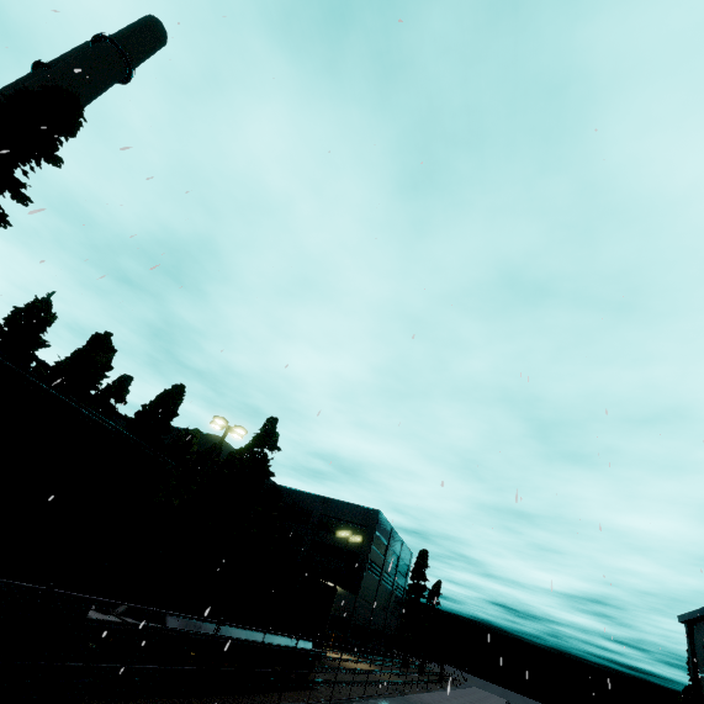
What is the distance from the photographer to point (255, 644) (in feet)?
45.3

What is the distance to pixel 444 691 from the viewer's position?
1684 inches

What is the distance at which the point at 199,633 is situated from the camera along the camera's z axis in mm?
11312

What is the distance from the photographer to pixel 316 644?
1843 centimetres

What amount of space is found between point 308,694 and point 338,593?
26.7m

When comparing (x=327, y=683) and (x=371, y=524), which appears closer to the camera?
(x=327, y=683)

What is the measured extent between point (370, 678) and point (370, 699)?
7786 millimetres

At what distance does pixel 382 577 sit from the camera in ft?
179

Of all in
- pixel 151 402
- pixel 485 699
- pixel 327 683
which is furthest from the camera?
pixel 485 699

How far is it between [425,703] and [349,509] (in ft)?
86.0

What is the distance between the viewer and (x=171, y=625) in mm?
10465

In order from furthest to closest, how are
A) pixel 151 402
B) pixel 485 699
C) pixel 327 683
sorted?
pixel 485 699 → pixel 151 402 → pixel 327 683

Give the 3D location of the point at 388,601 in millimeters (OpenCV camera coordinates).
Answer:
(5399, 37080, 58680)

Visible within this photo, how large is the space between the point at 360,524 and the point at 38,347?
40.7m

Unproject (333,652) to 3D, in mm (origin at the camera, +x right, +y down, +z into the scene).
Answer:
(-1716, 27149, 35447)

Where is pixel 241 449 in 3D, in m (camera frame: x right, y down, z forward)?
(-9.19, 8.10, 32.25)

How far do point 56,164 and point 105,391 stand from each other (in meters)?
33.9

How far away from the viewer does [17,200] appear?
641 inches

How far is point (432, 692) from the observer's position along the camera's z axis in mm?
37610

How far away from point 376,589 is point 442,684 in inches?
479

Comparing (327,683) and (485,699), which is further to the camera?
(485,699)

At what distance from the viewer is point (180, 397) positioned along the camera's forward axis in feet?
120
